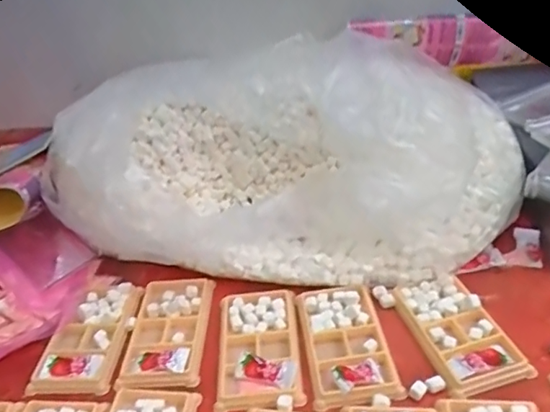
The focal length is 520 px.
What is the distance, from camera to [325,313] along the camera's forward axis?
1.750ft

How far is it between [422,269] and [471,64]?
0.423 m

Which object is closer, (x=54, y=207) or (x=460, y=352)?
(x=460, y=352)

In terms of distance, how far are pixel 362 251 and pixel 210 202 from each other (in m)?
0.234

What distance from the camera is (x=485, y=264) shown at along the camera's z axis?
1.864 ft

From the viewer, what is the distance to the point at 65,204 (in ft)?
2.078

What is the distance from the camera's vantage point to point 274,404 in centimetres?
45.1

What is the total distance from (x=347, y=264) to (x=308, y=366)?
0.134 metres

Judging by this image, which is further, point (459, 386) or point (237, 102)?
point (237, 102)

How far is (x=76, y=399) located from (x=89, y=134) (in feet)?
1.092

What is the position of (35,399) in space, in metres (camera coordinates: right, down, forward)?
(-0.226, 0.183, 0.488)

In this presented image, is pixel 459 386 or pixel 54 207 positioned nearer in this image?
pixel 459 386

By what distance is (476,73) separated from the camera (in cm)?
83.0

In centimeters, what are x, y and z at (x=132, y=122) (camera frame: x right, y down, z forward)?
(-19.2, -11.3, 69.9)

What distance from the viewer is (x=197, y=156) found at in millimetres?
735

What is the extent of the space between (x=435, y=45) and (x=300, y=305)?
0.484 metres

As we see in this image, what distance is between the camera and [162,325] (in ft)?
1.803

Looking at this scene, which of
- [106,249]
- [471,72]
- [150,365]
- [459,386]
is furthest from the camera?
[471,72]

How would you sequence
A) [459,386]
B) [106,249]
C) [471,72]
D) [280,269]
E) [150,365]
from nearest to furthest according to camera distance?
[459,386]
[150,365]
[280,269]
[106,249]
[471,72]

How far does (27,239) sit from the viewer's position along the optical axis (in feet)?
2.177

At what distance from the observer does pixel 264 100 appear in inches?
28.86

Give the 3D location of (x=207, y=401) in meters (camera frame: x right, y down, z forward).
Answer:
(-0.062, 0.180, 0.475)

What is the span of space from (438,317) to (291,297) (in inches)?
6.05
